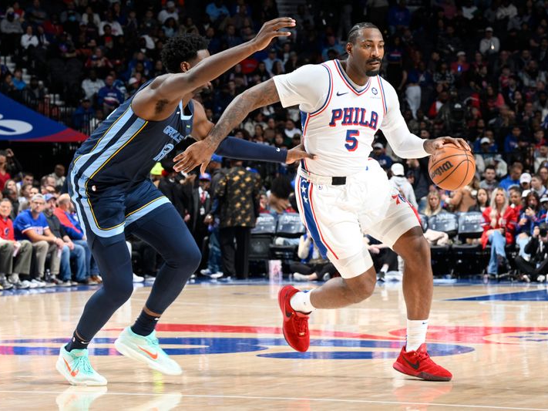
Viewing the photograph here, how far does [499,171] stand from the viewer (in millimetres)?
18400

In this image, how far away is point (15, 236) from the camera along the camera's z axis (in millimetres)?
14786

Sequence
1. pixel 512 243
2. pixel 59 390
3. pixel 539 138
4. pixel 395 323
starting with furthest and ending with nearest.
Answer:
pixel 539 138 → pixel 512 243 → pixel 395 323 → pixel 59 390

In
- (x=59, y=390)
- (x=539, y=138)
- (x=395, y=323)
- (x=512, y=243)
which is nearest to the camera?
(x=59, y=390)

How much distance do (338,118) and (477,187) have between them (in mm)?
11697

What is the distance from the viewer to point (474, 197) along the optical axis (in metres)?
16.7

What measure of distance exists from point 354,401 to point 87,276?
10857mm

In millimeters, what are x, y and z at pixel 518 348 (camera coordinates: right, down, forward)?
(1733, 1012, 7168)

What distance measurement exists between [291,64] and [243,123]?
7.68 ft

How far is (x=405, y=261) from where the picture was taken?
20.1ft

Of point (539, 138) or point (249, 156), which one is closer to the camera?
point (249, 156)

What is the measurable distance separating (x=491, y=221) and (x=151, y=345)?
10.4m

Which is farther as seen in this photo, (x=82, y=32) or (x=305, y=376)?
(x=82, y=32)

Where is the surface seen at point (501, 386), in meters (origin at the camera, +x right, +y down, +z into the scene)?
(1.22, 0.97, 5.43)

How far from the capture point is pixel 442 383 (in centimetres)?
561

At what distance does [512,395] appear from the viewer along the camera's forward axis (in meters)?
5.13

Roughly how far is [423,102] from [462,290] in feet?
30.6

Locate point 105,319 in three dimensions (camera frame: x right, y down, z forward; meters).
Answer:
(-0.97, 0.66, 5.81)

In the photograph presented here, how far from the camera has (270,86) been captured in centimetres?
600

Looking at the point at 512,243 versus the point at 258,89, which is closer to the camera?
the point at 258,89

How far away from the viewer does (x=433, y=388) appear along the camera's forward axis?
17.9 ft

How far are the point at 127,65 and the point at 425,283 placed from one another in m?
16.9

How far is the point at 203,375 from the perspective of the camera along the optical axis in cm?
599
